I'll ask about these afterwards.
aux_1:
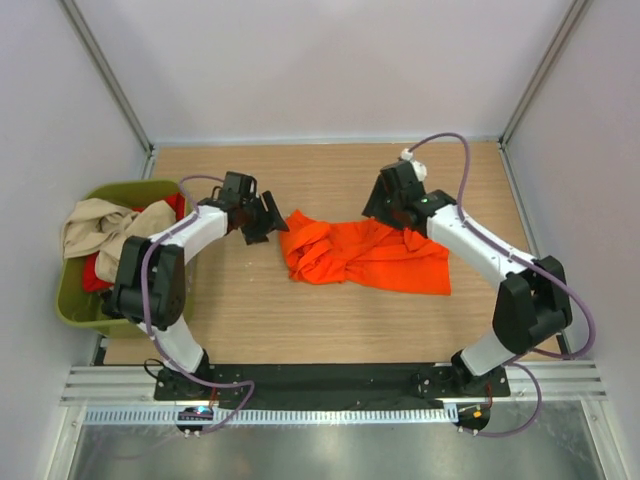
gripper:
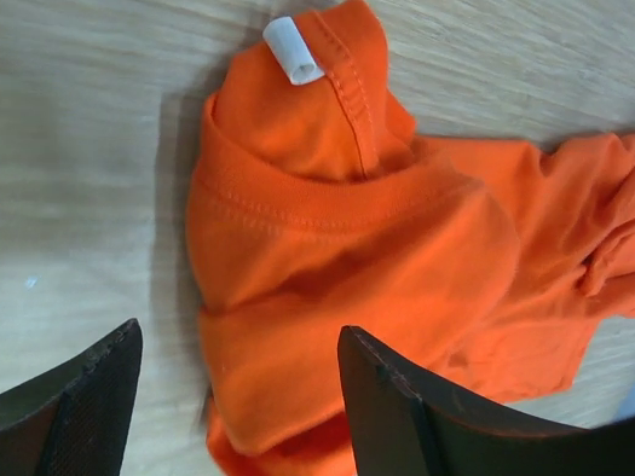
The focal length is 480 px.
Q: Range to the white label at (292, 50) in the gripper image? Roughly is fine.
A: 6 inches.
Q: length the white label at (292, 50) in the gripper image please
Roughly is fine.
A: 1 inch.
